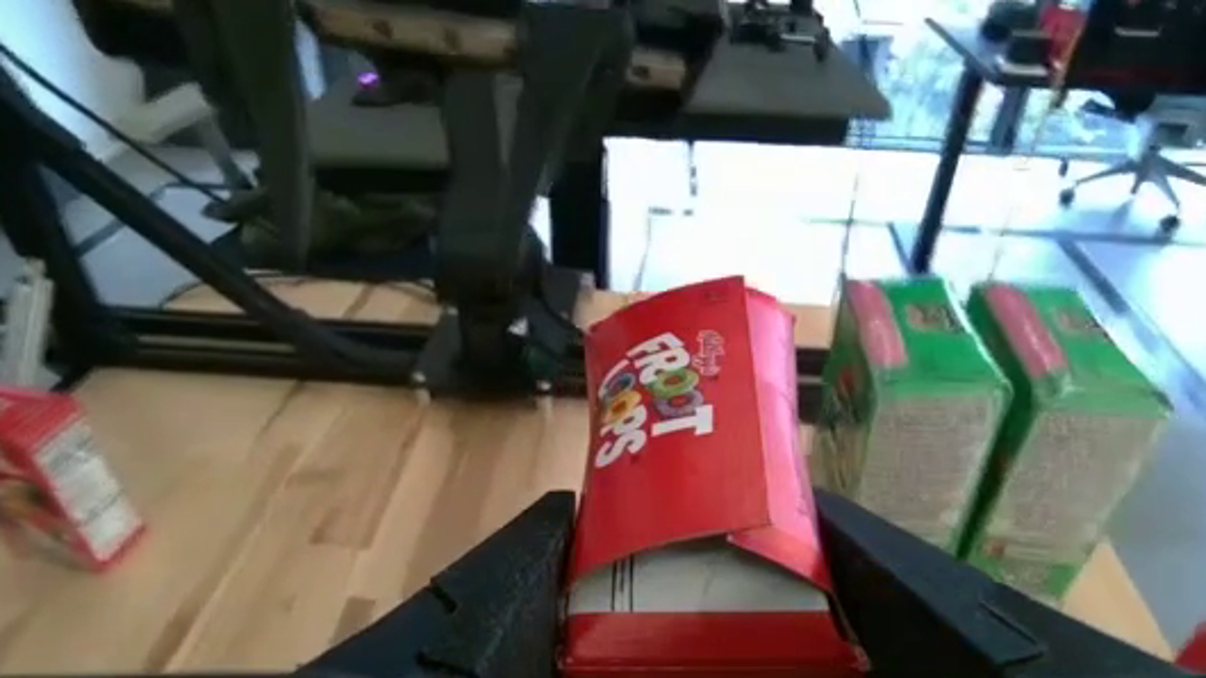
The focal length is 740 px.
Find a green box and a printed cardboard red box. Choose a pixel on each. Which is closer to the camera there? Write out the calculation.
Green box: at (1091, 410), depth: about 22.1 cm
Printed cardboard red box: at (711, 660), depth: about 8.2 cm
Comparison: 8.2 < 22.1
Answer: printed cardboard red box
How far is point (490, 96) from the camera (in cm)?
24.4
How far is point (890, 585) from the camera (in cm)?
7.5
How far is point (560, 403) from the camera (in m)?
0.64
